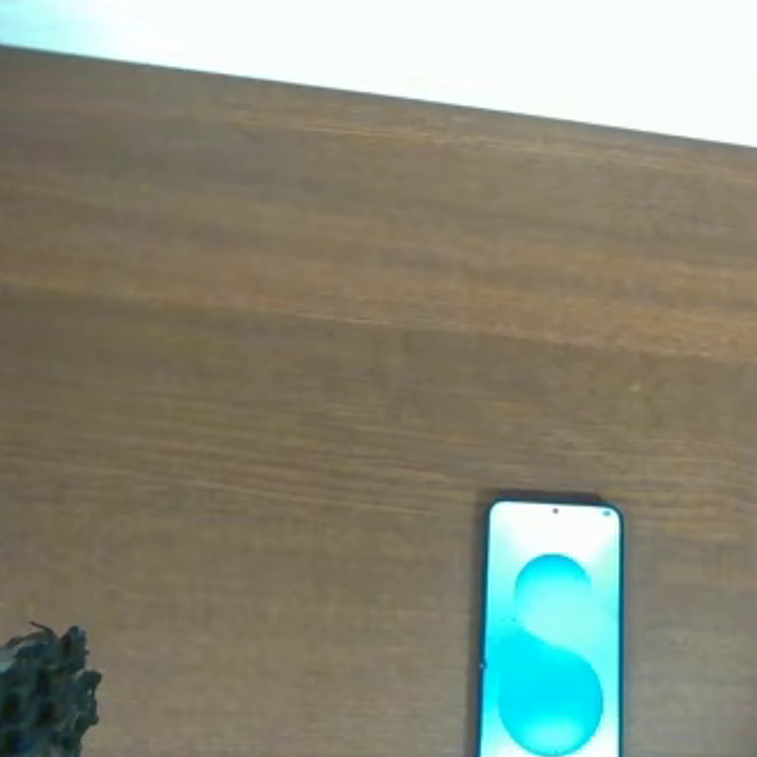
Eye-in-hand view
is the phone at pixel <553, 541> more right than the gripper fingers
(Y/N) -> Y
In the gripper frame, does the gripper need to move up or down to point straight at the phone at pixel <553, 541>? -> down
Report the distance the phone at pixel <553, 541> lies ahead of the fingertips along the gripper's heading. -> 10.3 in
